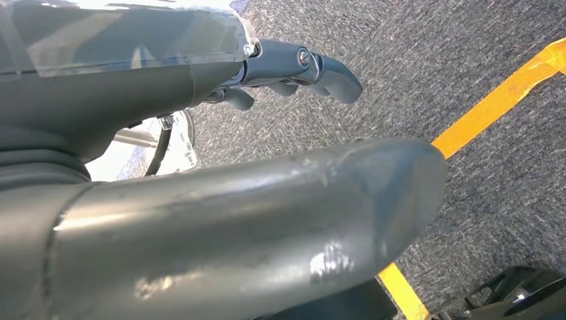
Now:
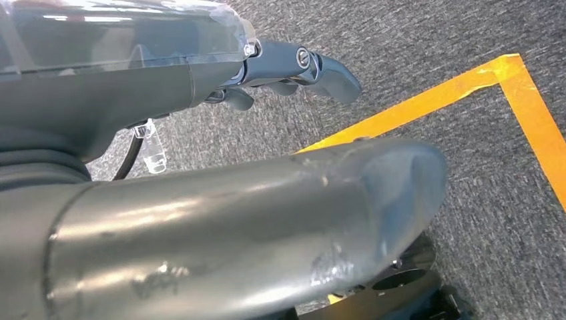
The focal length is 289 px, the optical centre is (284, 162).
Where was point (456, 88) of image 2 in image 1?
[509, 91]
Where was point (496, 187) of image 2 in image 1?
out of view
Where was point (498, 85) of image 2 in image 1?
[559, 73]
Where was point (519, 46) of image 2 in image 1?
[564, 30]
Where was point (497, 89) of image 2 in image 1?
[560, 77]
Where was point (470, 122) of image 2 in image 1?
[545, 120]
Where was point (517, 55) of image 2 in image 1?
[565, 39]
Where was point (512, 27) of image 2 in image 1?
[546, 17]
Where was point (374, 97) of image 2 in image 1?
[420, 128]
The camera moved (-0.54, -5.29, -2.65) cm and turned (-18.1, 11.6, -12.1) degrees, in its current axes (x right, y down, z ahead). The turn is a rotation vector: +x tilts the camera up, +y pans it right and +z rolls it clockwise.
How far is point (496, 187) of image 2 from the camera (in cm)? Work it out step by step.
In image 1: out of view, so can't triangulate
Depth by eye ≈ 41.4 cm
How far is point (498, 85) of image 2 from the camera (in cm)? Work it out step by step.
In image 1: (559, 73)
Lens distortion: small
With the camera's turn undone = (559, 73) rotated by (18.1, -11.6, 12.1) degrees = (508, 40)
Shift in y = 40 - 85 = -45 px
Pixels from centre = 40 - 162 = -122 px
Depth = (focal length × move down - pixels from centre × move ahead) / shift = (289 × (-5.29) - (-122) × (-2.65)) / (-45) = (-1528.81 - 323.3) / (-45) = -1852.11 / (-45) = 41.2 cm
